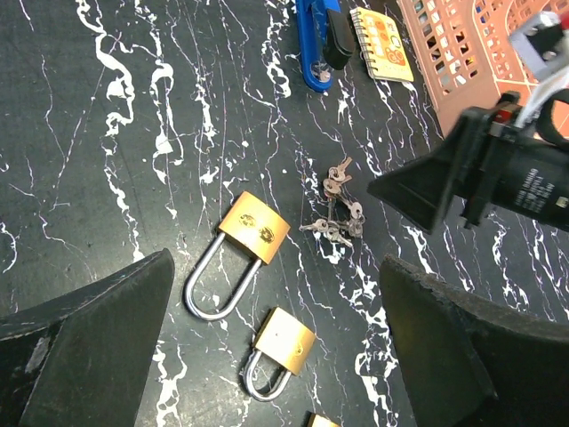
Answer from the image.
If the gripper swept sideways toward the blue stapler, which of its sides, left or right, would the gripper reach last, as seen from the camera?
Right
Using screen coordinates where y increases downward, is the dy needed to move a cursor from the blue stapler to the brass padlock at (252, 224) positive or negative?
Positive
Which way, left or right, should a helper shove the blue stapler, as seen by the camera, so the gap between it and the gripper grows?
Right
